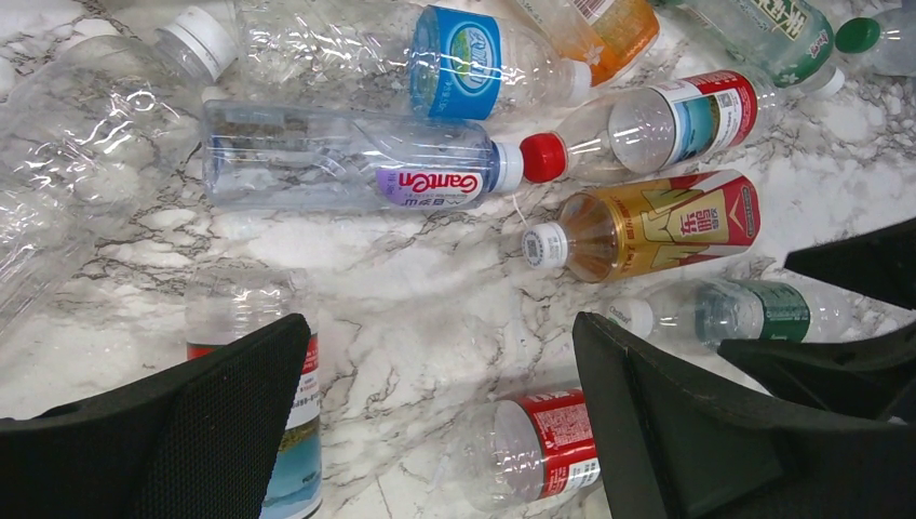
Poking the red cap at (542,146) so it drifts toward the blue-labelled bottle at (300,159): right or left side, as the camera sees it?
Right.
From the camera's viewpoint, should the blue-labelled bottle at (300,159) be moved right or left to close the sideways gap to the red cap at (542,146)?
Right.
